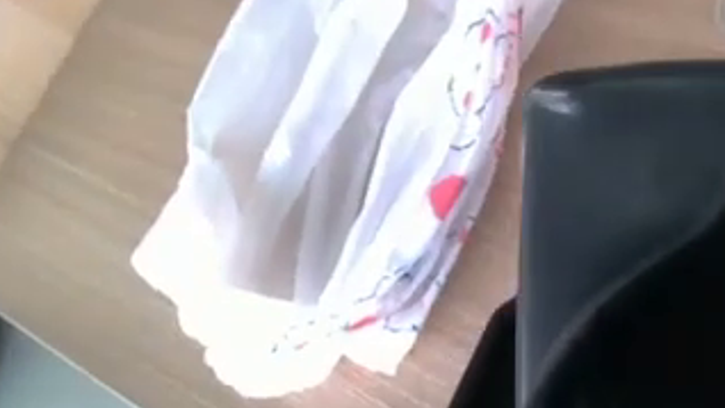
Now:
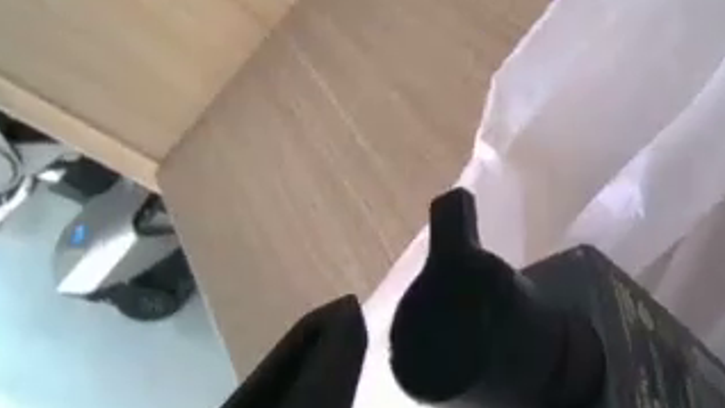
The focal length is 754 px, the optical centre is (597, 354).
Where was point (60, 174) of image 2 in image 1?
out of view
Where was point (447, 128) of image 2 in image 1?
[169, 162]
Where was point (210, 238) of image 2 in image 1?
[12, 291]
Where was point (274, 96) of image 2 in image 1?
[32, 185]
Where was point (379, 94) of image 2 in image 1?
[116, 159]
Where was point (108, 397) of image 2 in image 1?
out of view
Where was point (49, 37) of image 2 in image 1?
out of view
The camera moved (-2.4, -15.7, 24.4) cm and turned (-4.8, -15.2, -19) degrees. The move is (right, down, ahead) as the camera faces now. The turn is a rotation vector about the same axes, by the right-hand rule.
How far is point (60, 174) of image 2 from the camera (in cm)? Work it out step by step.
Same point in image 1: out of view, so can't triangulate
Estimated depth ≈ 164.2 cm
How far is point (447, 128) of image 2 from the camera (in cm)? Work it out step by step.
Same point in image 1: (169, 162)
Lens distortion: small
With the camera's turn undone = (169, 162) rotated by (4.8, 15.2, 19) degrees = (479, 25)
Parallax in y = 25 - 128 = -103 px
Pixels from centre = 25 - 354 = -329 px
Depth = (focal length · move down - pixels from centre · move ahead) / parallax = (754 · (-15.7) - (-329) · 24.4) / (-103) = (-11837.8 - (-8027.6)) / (-103) = -3810.2 / (-103) = 37.0 cm
